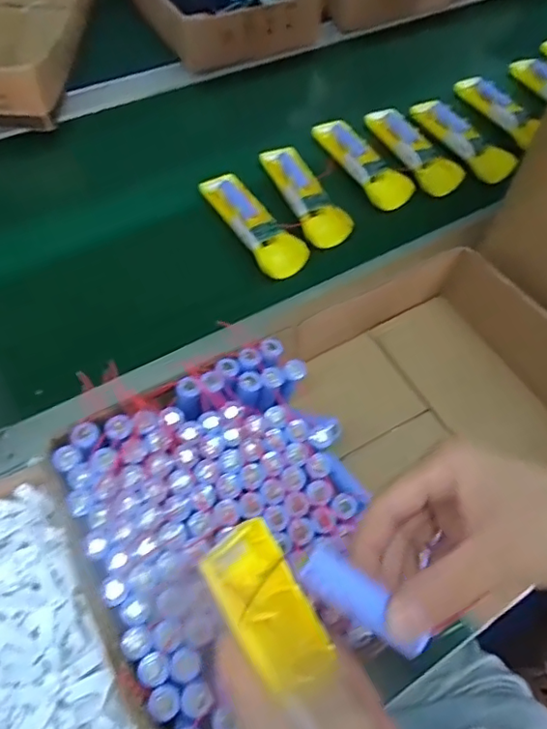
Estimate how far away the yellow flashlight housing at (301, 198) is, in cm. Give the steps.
Edges: (265, 151), (340, 244)
Actual size ≈ 14.3 cm
Apparent size = √((340 − 265)² + (244 − 151)²) = 119 px
Focal length ≈ 550 px
Depth = focal length × actual size / apparent size = 550 × 14.3 / 119 = 66.1 cm
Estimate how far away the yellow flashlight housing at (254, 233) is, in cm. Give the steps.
Edges: (206, 180), (298, 272)
Actual size ≈ 14.7 cm
Apparent size = √((298 − 206)² + (272 − 180)²) = 130 px
Depth = focal length × actual size / apparent size = 550 × 14.7 / 130 = 62.2 cm
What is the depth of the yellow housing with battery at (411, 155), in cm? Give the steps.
Edges: (368, 113), (455, 190)
Actual size ≈ 15.0 cm
Apparent size = √((455 − 368)² + (190 − 113)²) = 116 px
Depth = focal length × actual size / apparent size = 550 × 15.0 / 116 = 71.1 cm
